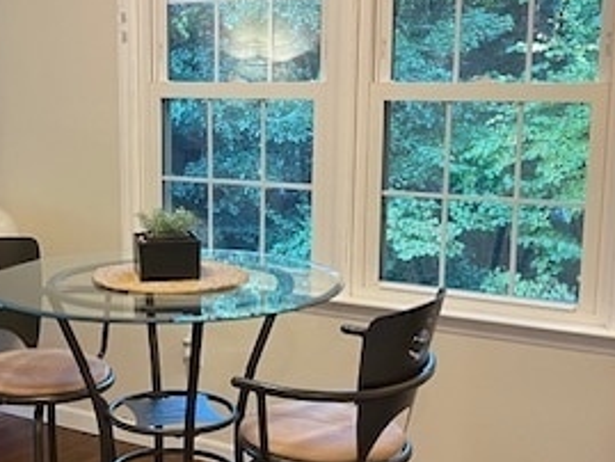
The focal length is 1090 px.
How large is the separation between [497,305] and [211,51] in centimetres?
130

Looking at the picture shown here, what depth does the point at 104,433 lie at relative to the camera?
8.73 ft

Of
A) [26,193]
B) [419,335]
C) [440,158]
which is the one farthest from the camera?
[26,193]

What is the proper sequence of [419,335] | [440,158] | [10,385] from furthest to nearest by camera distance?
[440,158] > [10,385] > [419,335]

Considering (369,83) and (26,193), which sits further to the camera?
(26,193)

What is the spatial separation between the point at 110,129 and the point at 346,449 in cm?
194

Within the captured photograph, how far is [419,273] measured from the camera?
139 inches

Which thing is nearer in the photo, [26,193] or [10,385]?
[10,385]

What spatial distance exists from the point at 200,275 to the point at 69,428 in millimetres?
1671

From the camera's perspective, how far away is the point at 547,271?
332cm

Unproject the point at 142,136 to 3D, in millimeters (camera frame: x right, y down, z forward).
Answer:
(-590, -341, 3908)

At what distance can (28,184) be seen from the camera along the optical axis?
418cm

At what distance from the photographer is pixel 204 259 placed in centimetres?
314

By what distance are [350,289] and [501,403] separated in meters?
0.59

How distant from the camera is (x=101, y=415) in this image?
8.64 ft

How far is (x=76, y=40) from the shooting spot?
397 centimetres

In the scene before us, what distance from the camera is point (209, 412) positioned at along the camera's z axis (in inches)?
120

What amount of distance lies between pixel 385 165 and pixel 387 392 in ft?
4.53

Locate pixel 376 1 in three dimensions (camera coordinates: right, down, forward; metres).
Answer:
(0.20, -0.70, 3.45)

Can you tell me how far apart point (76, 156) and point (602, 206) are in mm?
1887

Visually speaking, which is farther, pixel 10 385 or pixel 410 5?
pixel 410 5

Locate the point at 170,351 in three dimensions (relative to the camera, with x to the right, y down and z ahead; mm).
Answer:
(-500, 439, 3966)

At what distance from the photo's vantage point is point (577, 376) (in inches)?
127
